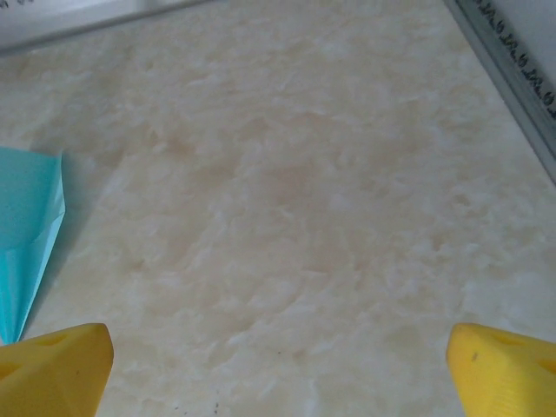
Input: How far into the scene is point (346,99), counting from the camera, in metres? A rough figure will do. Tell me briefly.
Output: Measured from the camera, point (346,99) is 0.37 metres away.
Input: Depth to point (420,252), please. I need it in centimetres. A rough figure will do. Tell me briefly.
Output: Looking through the camera, point (420,252) is about 29 centimetres away.
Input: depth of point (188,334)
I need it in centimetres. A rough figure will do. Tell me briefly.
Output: The depth of point (188,334) is 29 centimetres.
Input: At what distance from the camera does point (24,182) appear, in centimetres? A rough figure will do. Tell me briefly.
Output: The range from the camera to point (24,182) is 34 centimetres.
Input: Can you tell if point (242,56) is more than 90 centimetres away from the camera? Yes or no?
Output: no
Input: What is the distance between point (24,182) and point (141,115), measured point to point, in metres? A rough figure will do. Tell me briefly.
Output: Straight-line distance, point (24,182) to point (141,115): 0.14 metres.
